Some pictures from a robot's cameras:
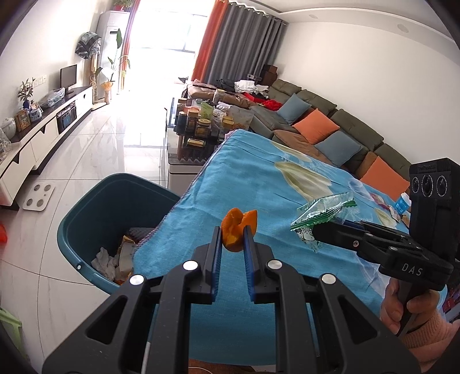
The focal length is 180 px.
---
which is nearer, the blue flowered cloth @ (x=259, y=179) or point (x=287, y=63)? blue flowered cloth @ (x=259, y=179)
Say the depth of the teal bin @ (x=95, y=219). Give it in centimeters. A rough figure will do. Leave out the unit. 25
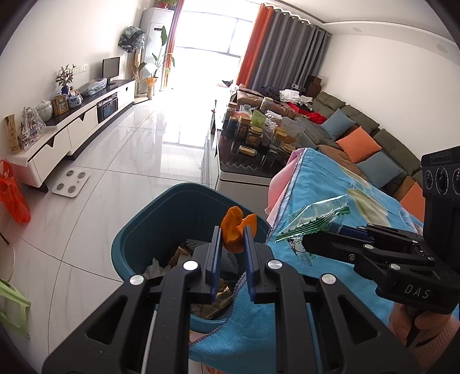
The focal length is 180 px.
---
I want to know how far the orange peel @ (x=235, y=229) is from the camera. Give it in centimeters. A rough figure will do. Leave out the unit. 11
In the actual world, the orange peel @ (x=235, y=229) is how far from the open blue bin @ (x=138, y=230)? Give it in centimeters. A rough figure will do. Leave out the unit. 18
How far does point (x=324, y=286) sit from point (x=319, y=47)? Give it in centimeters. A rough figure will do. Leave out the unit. 428
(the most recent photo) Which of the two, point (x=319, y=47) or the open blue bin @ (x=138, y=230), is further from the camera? point (x=319, y=47)
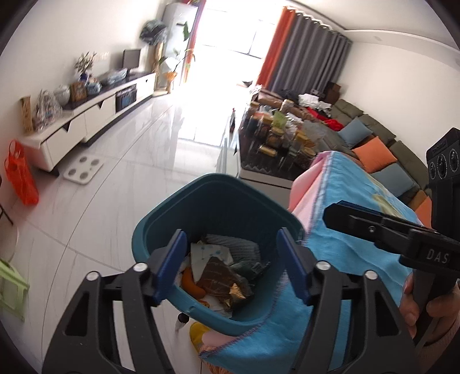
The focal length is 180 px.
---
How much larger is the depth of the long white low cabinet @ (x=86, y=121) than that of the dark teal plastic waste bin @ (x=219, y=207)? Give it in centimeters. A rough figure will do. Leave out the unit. 73
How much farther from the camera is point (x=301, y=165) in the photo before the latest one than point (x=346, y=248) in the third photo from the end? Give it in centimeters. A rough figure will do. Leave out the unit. 23
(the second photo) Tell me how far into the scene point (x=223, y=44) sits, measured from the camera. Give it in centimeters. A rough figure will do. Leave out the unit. 280
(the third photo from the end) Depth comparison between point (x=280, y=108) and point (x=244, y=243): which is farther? point (x=280, y=108)
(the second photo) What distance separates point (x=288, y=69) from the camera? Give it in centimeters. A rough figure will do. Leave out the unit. 293
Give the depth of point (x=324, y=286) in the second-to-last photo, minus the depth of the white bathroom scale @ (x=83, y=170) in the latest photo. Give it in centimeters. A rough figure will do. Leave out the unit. -92
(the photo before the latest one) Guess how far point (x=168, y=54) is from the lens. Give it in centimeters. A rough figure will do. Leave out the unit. 244
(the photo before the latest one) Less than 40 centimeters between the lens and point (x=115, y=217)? No
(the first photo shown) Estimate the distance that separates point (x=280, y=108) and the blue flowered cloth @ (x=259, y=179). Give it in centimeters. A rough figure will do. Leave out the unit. 228
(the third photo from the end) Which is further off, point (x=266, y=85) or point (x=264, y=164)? point (x=266, y=85)
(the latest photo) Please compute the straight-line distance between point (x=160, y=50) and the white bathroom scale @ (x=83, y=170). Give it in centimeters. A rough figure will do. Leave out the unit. 228
